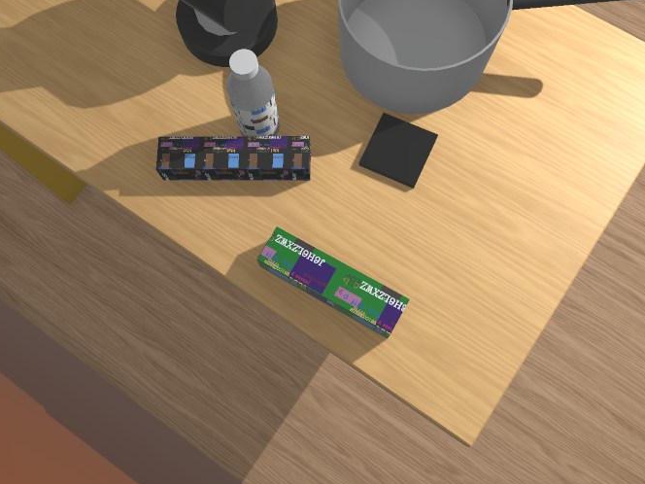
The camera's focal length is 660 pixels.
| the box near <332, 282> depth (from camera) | 76.2 cm |
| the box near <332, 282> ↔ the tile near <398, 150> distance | 19.6 cm |
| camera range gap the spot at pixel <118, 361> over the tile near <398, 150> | 76.9 cm |
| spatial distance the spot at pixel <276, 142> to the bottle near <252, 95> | 8.9 cm |
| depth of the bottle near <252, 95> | 73.3 cm |
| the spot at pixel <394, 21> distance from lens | 88.9 cm |
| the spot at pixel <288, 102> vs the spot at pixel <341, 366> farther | the spot at pixel <341, 366> |
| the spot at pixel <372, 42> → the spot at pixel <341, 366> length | 90.9 cm |
